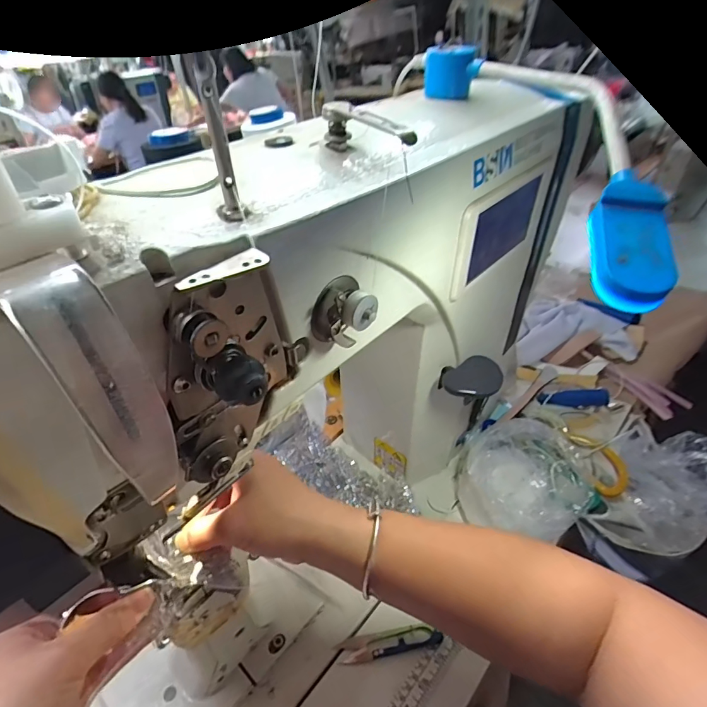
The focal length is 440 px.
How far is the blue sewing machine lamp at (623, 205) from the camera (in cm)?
25.4
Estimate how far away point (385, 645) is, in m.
0.420
